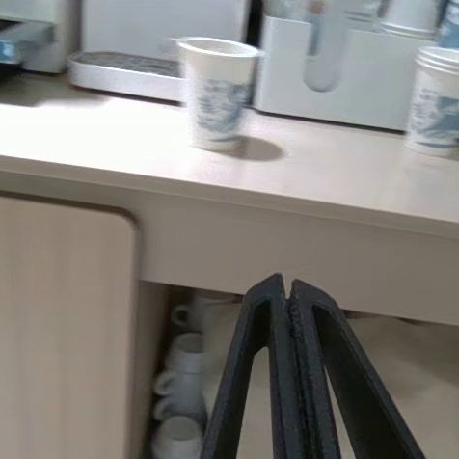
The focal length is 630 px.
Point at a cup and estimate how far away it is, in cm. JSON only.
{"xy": [217, 61], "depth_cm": 54.8}
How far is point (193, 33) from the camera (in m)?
0.752
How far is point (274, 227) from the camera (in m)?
0.548
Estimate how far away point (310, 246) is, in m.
0.556
